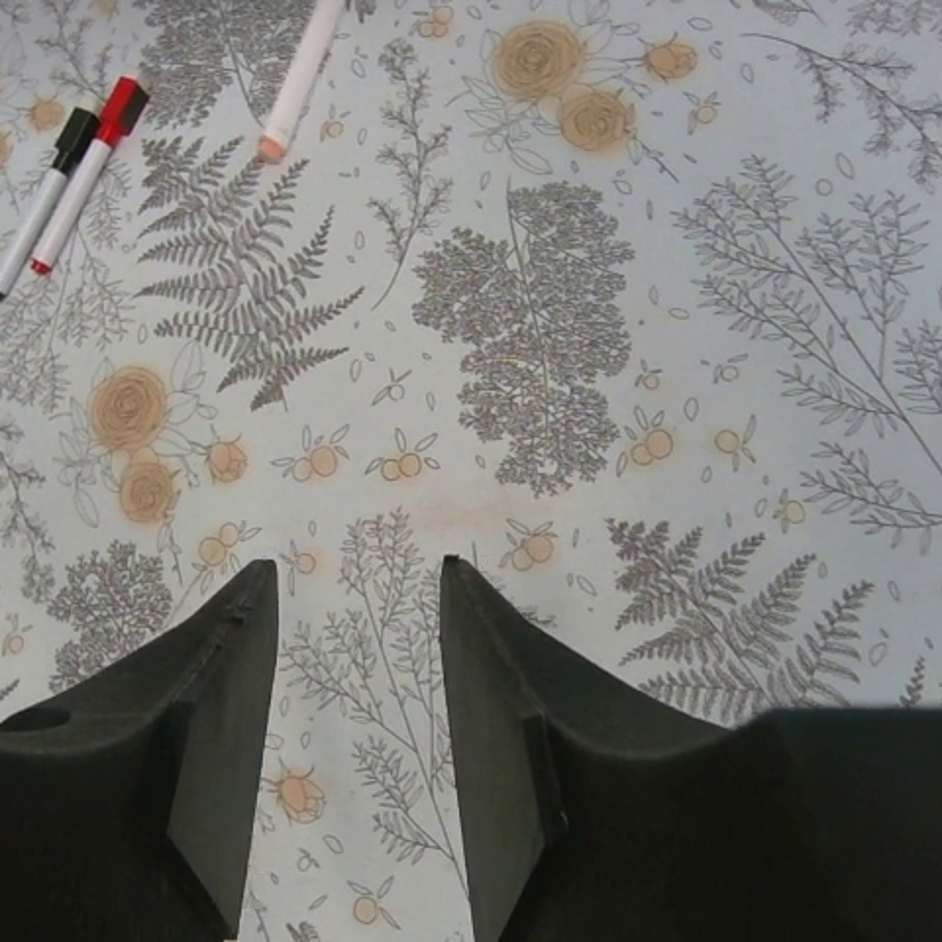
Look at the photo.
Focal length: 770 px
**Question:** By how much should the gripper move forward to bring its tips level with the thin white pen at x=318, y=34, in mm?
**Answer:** 315 mm.

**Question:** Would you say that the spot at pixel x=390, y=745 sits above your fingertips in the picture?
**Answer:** No.

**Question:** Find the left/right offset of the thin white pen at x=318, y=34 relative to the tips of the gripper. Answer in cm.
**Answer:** Left 2.2 cm.

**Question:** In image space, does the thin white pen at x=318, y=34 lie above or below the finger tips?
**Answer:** Above.

